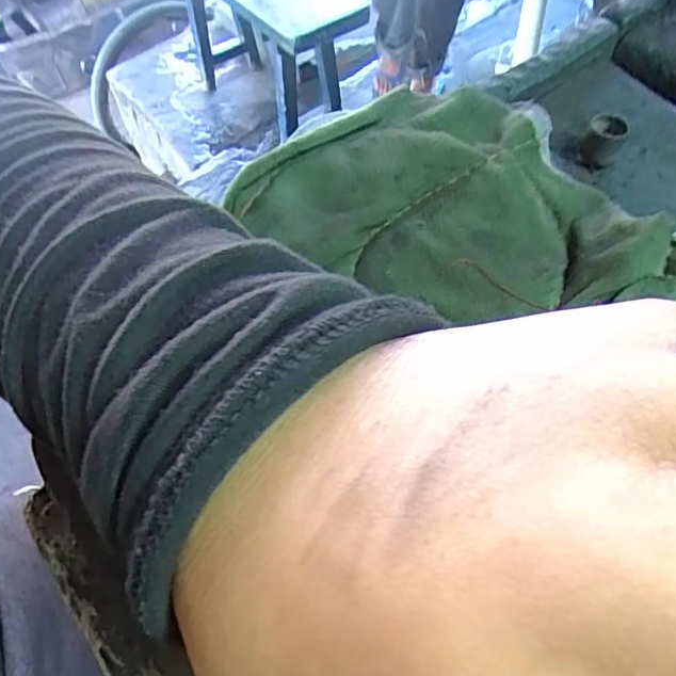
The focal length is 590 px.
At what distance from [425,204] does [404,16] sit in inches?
60.75

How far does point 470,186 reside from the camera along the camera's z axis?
0.207 m

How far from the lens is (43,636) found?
1.140ft

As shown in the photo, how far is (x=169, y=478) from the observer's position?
8.0 centimetres

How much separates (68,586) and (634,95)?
280mm

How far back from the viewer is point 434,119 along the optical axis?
0.751 feet

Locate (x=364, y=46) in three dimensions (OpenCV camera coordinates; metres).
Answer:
(0.080, -0.881, 1.871)

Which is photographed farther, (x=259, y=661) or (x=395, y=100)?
(x=395, y=100)

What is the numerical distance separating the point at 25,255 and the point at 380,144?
130mm

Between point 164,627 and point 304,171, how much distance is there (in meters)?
0.158

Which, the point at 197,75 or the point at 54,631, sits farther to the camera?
the point at 197,75

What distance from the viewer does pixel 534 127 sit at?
213 mm

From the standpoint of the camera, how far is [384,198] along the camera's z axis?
0.204 metres

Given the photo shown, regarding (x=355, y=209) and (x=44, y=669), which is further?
(x=44, y=669)

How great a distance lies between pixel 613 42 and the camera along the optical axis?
0.862ft

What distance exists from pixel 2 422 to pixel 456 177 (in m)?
1.200

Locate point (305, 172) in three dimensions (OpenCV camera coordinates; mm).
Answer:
(-11, -56, 208)

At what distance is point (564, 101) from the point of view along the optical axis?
248mm

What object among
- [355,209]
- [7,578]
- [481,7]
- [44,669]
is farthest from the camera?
[481,7]

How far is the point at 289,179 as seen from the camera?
0.207 m

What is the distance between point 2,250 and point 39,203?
0.014 m

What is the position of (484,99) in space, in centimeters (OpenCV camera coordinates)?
(5.5, -8.8, 22.7)

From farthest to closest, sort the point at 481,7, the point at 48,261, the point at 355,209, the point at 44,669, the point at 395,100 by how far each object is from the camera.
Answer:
1. the point at 481,7
2. the point at 44,669
3. the point at 395,100
4. the point at 355,209
5. the point at 48,261
